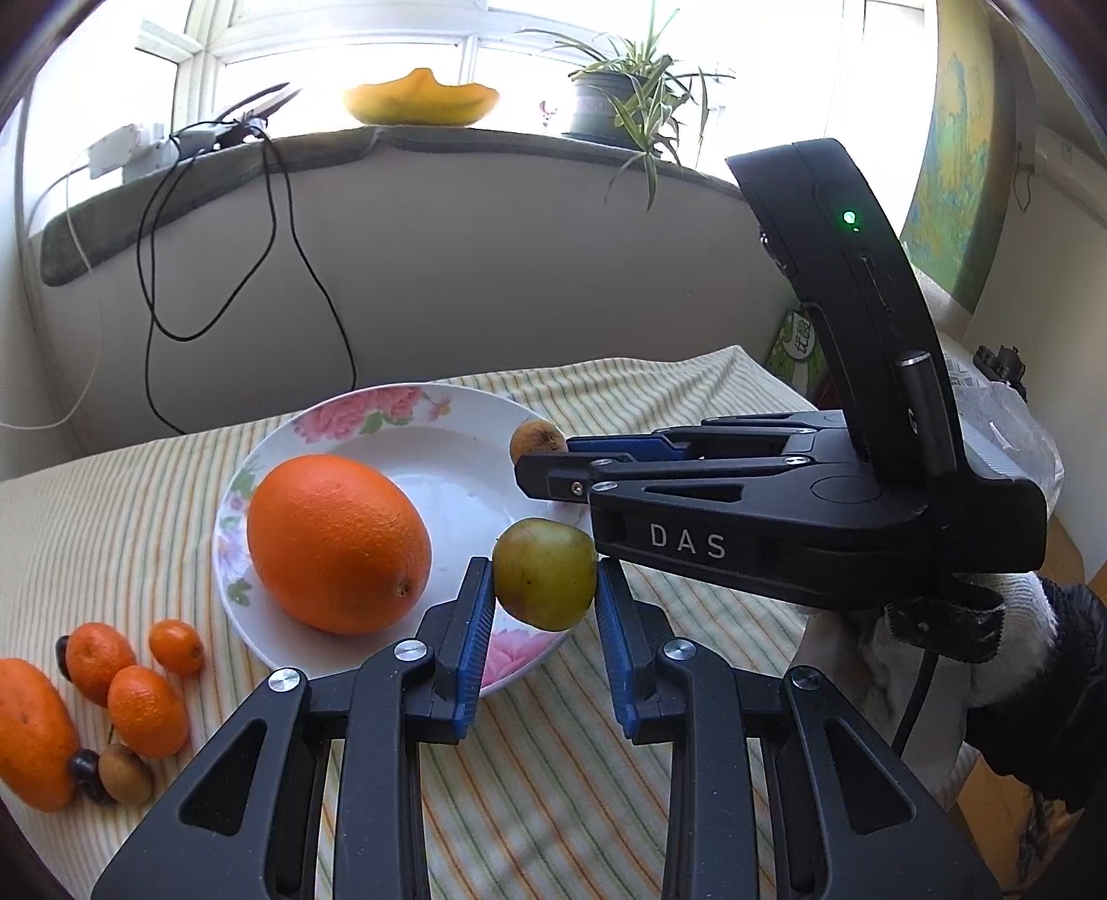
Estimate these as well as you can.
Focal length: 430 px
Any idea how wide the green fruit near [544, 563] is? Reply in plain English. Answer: Approximately 28 mm.
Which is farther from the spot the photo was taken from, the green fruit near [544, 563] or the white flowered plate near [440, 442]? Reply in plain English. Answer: The white flowered plate is the farther one.
